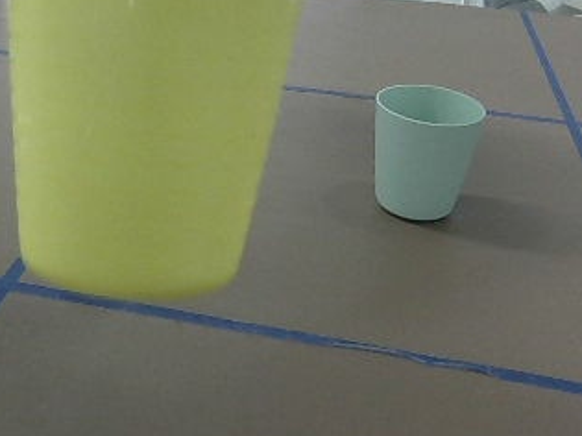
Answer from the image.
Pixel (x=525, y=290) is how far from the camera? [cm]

59.2

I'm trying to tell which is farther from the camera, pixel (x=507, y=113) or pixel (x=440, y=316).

pixel (x=507, y=113)

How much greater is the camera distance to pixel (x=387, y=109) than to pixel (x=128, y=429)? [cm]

18.7

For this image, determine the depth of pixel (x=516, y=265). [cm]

61.8

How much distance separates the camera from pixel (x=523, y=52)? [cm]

104.6

